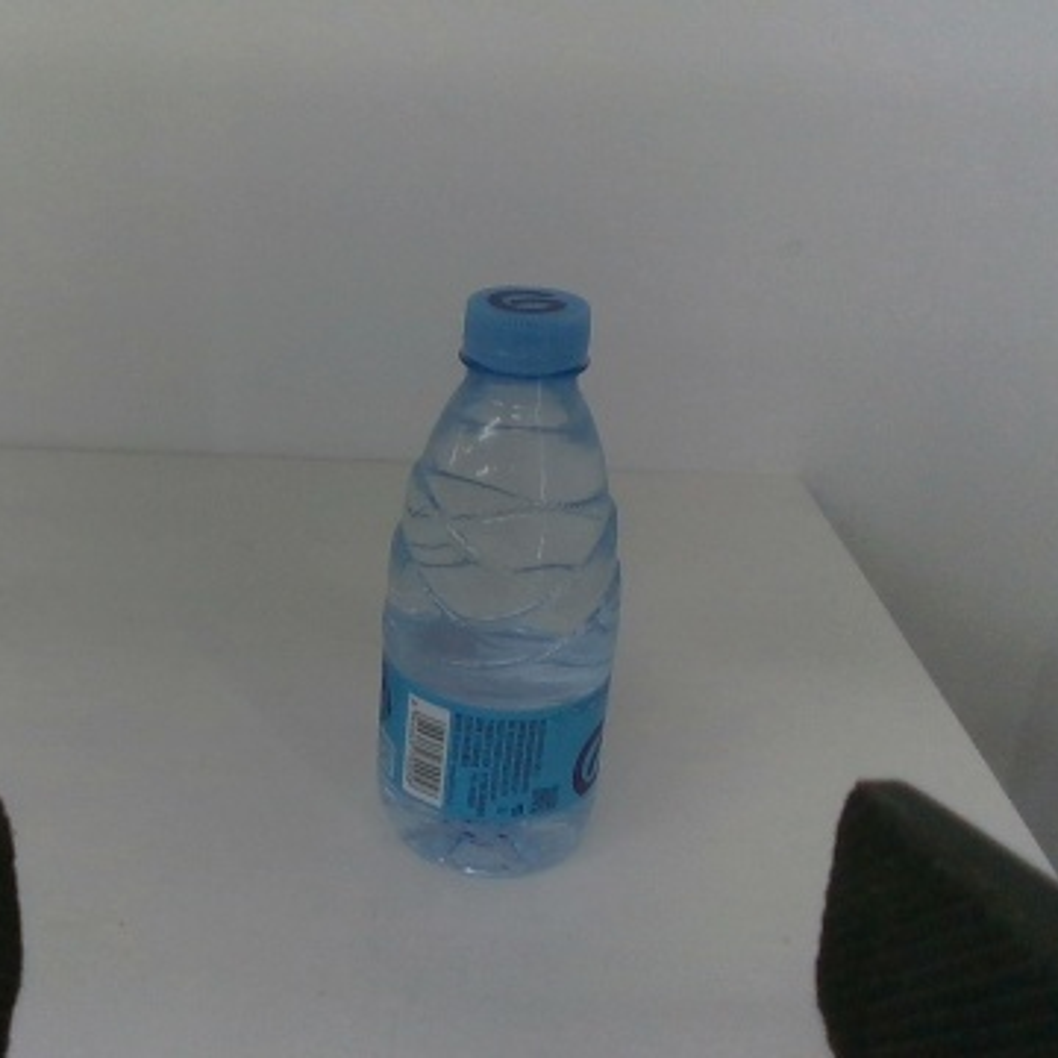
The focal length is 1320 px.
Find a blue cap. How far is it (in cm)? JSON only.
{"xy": [524, 321], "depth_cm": 32.6}
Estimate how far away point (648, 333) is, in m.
0.606
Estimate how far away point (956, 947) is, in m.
0.095
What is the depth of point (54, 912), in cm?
36.2
